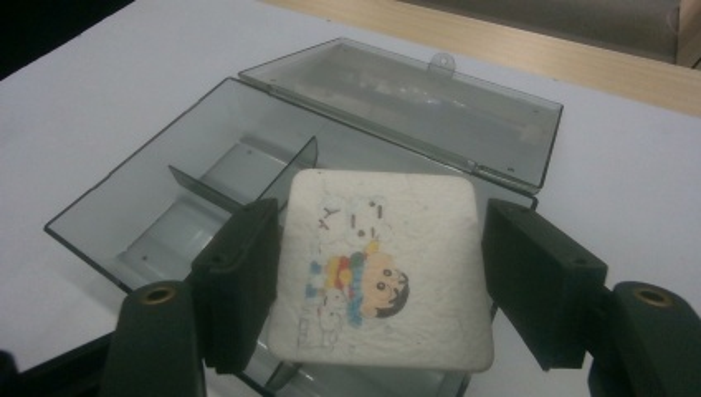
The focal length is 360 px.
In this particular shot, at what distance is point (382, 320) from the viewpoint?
0.079 m

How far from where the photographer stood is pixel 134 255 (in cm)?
20.0

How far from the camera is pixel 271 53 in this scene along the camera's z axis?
30.9cm

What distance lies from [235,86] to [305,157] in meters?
0.062

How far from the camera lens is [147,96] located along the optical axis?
0.281 m

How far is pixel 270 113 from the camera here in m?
0.226

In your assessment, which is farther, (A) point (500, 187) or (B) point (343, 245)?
(A) point (500, 187)

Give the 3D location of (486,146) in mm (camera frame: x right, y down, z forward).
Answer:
(90, -34, 236)

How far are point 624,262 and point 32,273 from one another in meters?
0.319

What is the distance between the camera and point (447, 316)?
0.079 meters

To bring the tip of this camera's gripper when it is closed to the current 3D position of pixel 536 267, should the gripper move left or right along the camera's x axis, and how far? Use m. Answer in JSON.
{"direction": "right", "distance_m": 0.028}

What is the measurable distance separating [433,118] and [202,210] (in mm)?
165

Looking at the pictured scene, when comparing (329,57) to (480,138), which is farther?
(329,57)

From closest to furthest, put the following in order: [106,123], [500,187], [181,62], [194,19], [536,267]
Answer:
1. [536,267]
2. [500,187]
3. [106,123]
4. [181,62]
5. [194,19]

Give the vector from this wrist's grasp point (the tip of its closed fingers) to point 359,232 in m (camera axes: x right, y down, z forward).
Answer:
(-0.006, 0.002, -0.024)

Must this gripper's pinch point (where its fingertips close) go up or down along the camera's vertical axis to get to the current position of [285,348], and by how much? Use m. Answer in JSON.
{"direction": "down", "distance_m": 0.026}

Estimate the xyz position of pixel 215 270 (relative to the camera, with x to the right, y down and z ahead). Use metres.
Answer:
(-0.023, 0.013, 0.062)

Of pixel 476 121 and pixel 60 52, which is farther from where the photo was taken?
pixel 60 52

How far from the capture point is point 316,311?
0.264ft

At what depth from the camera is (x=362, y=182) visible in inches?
3.81

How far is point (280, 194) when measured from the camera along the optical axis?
0.658ft

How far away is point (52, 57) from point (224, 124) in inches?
8.64

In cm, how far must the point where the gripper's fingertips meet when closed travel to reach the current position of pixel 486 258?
3.6

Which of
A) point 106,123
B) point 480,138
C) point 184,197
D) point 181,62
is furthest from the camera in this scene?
point 181,62

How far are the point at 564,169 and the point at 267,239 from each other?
214 mm

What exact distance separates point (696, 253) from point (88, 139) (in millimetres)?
383

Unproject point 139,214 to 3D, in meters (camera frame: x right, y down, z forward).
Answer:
(-0.117, 0.009, 0.199)
